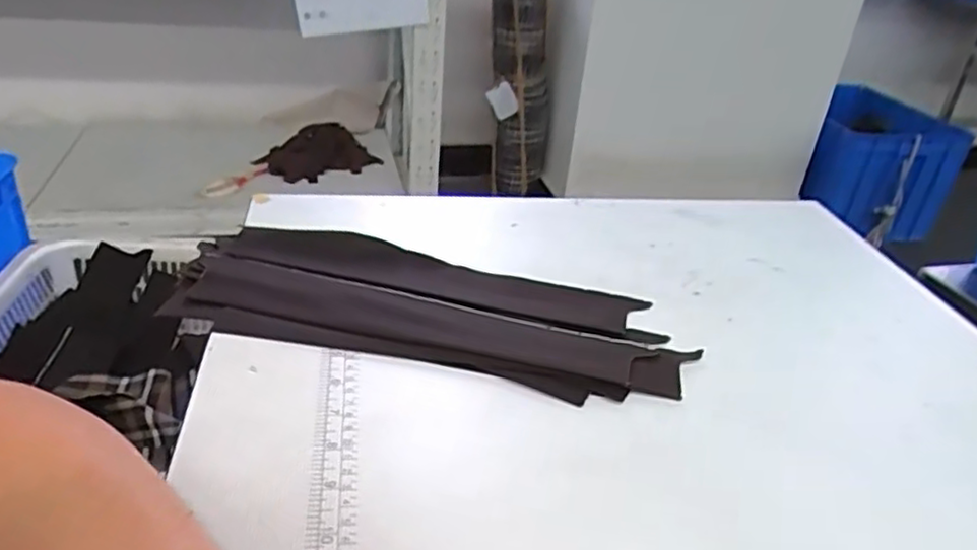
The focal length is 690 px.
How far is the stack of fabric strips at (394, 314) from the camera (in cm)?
45.7
